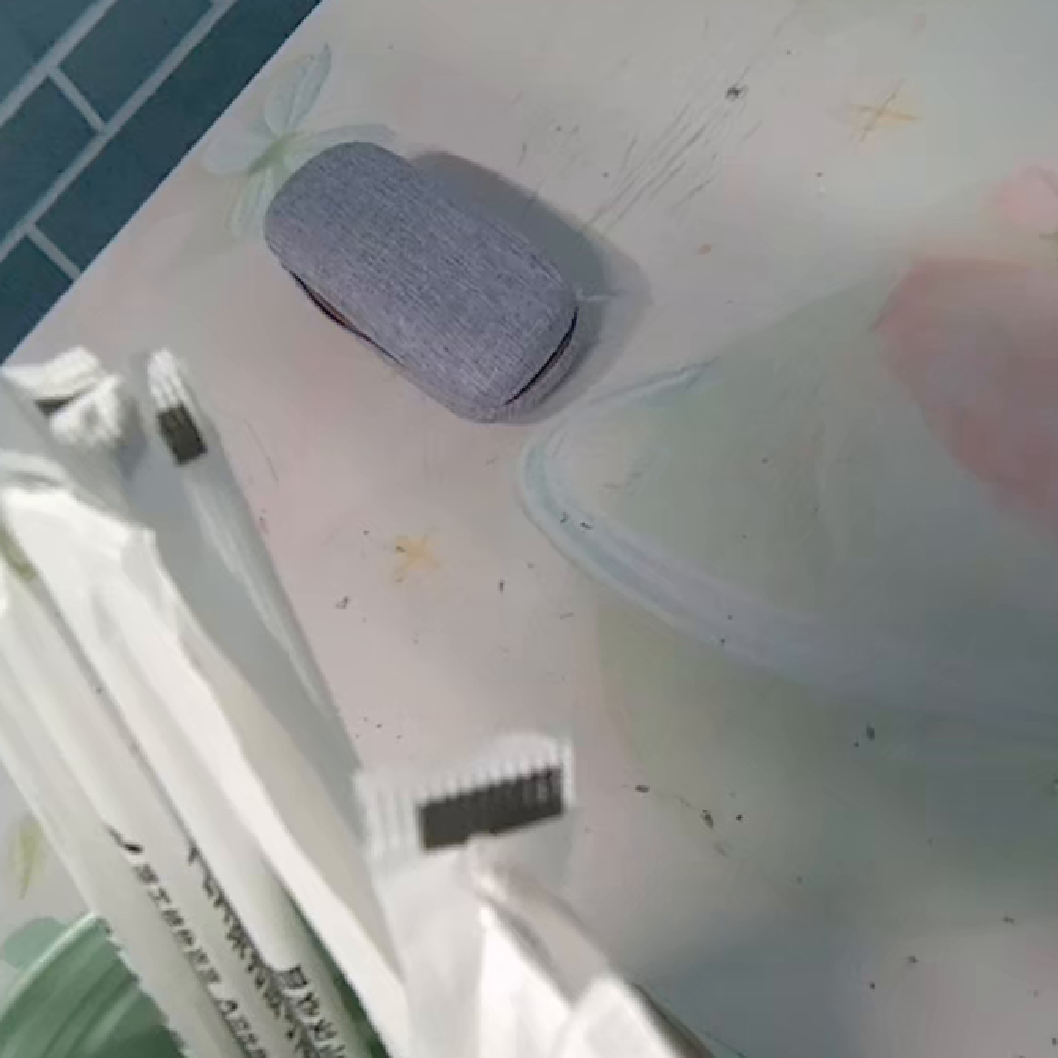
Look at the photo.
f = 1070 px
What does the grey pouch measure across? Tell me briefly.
0.057 metres, roughly.
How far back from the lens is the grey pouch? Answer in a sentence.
It's roughly 0.372 metres from the lens.
